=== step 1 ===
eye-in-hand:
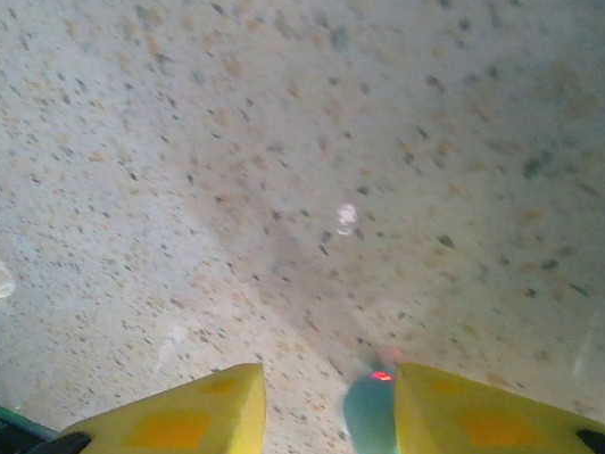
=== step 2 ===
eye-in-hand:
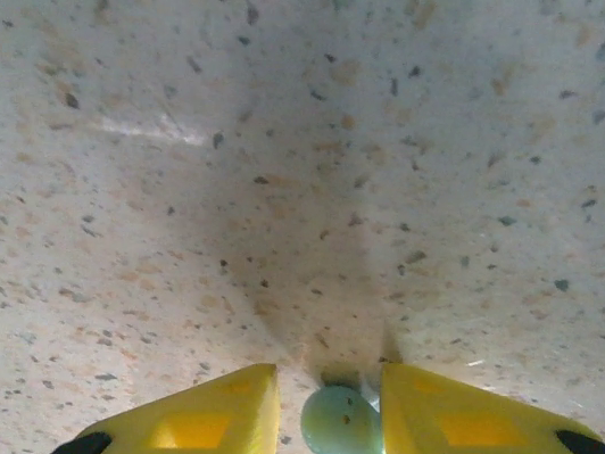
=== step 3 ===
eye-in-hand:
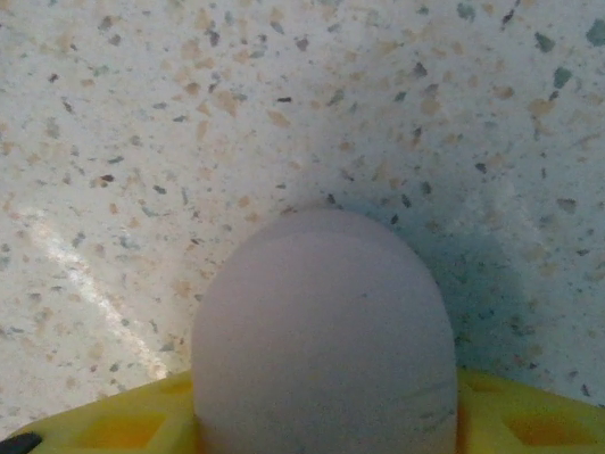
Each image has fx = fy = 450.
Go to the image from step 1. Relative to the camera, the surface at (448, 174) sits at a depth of 7.3 cm.
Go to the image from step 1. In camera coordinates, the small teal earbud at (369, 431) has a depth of 11.1 cm.
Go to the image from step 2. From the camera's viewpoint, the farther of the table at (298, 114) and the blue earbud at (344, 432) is the blue earbud.
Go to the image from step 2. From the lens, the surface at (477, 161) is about 6.3 cm away.
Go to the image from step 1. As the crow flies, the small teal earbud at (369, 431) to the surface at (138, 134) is 9.4 cm.
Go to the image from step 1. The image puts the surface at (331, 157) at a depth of 8.4 cm.
